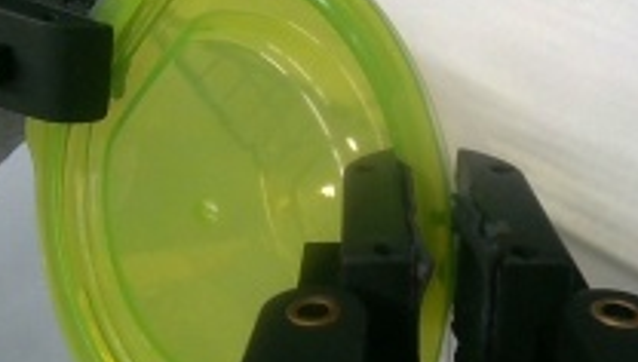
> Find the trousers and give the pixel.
I can't find the trousers in this picture.
